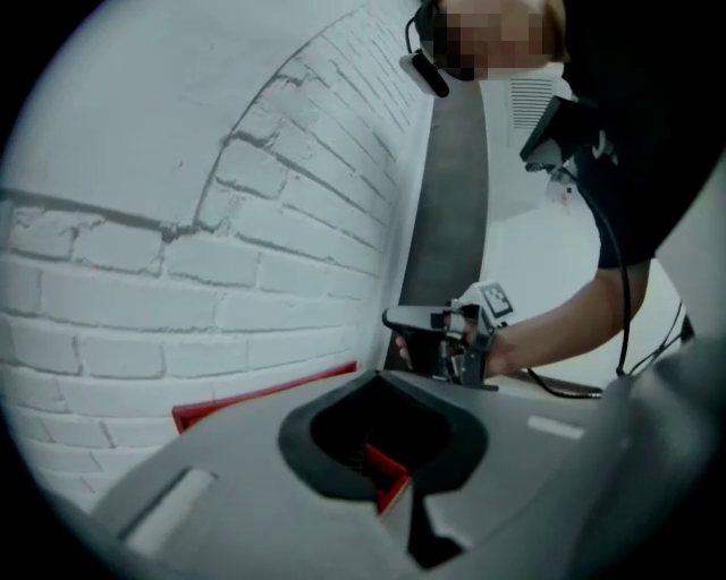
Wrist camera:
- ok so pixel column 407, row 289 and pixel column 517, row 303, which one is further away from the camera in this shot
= pixel column 517, row 303
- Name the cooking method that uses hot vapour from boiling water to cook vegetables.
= Steaming
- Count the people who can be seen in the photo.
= There is one person.
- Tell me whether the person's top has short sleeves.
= Yes, it does.
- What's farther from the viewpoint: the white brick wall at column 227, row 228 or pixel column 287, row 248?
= pixel column 287, row 248
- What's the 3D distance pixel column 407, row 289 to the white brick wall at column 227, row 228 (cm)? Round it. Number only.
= 42
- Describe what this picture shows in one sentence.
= A fisheye view from a gripper shows a person in a dark top wearing a head-mounted device and holding another handheld gripper device beside a white brick wall, with some red edging visible nearby.
